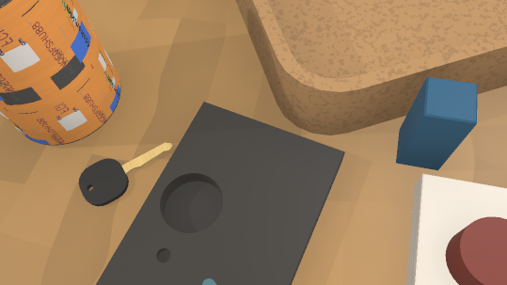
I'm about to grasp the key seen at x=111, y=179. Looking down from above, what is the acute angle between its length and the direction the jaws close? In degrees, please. 30 deg
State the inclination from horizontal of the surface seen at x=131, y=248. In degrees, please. 0 deg
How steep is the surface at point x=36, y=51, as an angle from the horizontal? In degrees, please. 90 deg
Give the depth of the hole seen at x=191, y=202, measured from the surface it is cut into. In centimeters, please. 1.1 centimeters
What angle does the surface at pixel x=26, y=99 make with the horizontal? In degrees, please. 90 deg
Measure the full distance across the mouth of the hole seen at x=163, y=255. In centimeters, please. 0.8 centimeters
